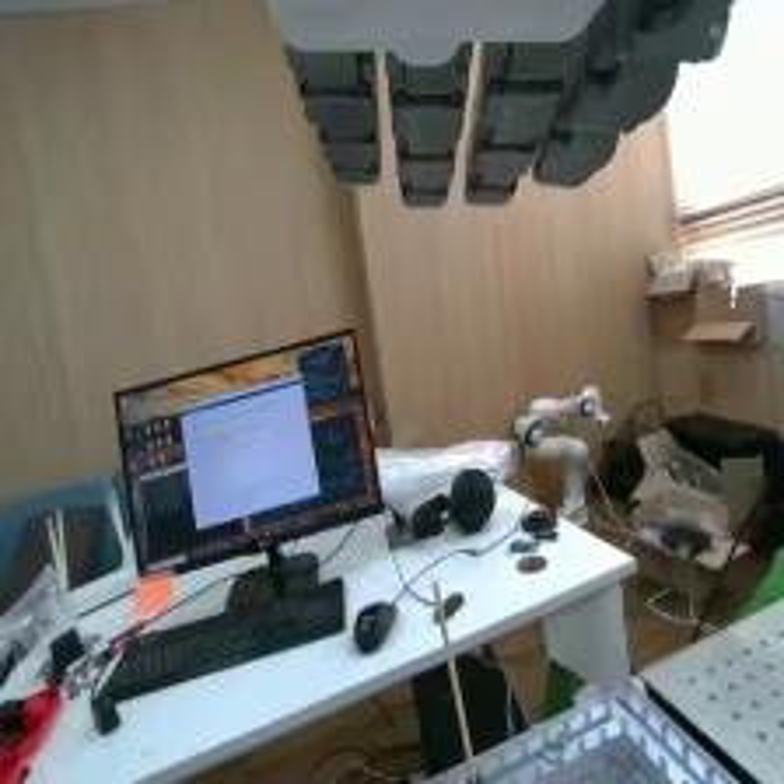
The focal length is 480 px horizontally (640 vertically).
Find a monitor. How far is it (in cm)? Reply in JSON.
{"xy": [271, 449], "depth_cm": 105.8}
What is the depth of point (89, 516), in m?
2.222
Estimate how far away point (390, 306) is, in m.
2.624
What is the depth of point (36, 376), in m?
2.372
